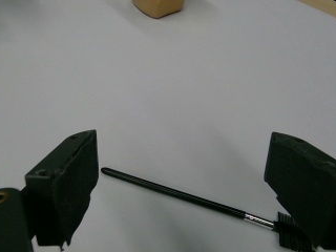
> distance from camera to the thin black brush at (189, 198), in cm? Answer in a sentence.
The distance between the lens and the thin black brush at (189, 198) is 17.2 cm.
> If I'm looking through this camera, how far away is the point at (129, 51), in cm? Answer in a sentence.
The camera sees the point at (129, 51) at a depth of 27.2 cm.
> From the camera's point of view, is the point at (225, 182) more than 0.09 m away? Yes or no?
yes
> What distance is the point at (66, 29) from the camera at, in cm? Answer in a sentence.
The z-distance from the camera to the point at (66, 29) is 29.8 cm.
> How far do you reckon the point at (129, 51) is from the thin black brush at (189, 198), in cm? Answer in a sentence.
The 3D distance between the point at (129, 51) and the thin black brush at (189, 198) comes to 18.7 cm.
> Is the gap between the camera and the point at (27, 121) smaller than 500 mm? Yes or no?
yes
